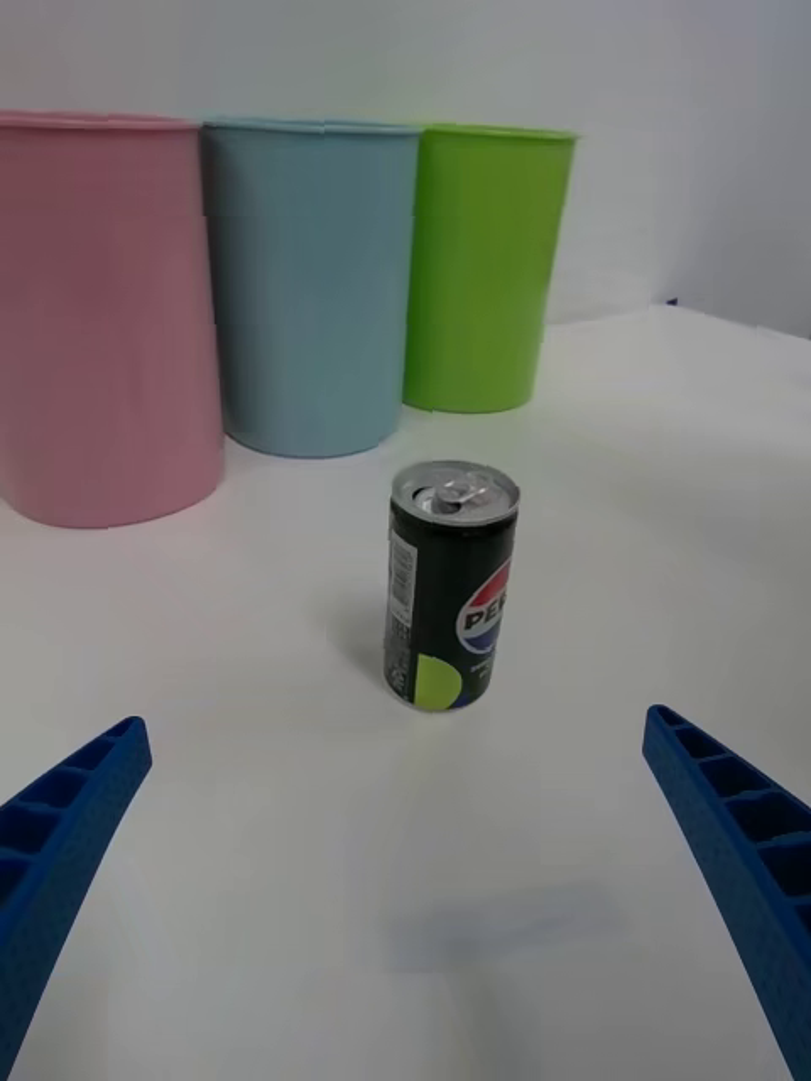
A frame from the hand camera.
- Where in the image can you see a lime green bin?
- (485,260)
- Distance of the light blue bin from the lens? Measure in centimeters. A rough figure will do.
- 45 centimetres.
- Give a pixel on the pink bin, and its distance along the optical axis in centimeters.
- (97,315), 36 centimetres
- Does a 2.4 centimetres opening suffice to grasp the small black Pepsi can across its width?
- No.
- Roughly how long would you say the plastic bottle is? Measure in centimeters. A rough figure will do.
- Not in view.
